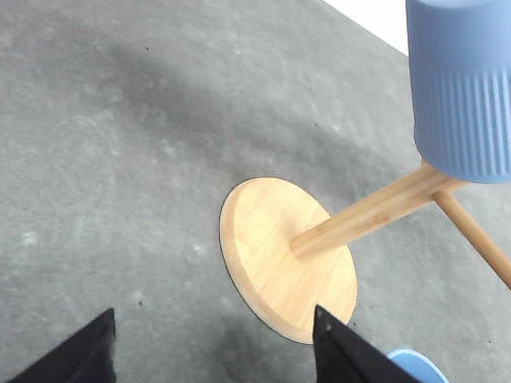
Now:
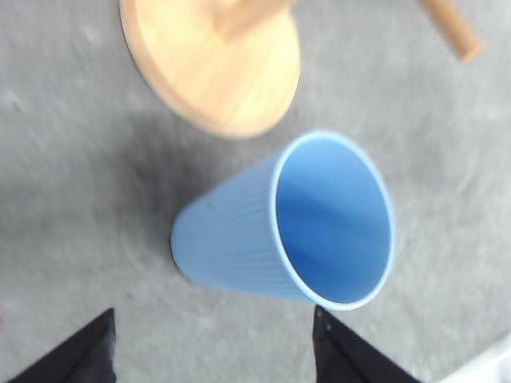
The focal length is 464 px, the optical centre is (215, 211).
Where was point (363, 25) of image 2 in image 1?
[402, 253]
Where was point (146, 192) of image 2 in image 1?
out of view
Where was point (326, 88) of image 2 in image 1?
[378, 305]
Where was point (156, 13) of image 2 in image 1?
[248, 236]
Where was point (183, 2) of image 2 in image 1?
[268, 229]
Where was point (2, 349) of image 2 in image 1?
out of view
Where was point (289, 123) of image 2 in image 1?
hidden
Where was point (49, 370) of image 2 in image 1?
on the gripper
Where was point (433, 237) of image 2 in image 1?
out of view
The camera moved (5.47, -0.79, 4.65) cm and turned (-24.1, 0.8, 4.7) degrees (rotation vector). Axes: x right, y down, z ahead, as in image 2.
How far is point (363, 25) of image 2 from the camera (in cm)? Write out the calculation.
Match in image 1: (402, 253)
Lens distortion: small
Corrected for the turn = (402, 253) rotated by (24.1, -0.8, -4.7) degrees = (400, 36)
Shift in x = 400 - 363 = 37 px
Pixels from centre = 400 - 215 = 185 px
Depth = (focal length × move right - pixels from centre × move ahead) / shift = (464 × 5.47 - 185 × 4.65) / 37 = (2538.08 - 860.25) / 37 = 1677.83 / 37 = 45.3 cm
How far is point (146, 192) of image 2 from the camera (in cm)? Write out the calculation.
Match in image 1: out of view, so can't triangulate
Depth by eye ≈ 28.8 cm
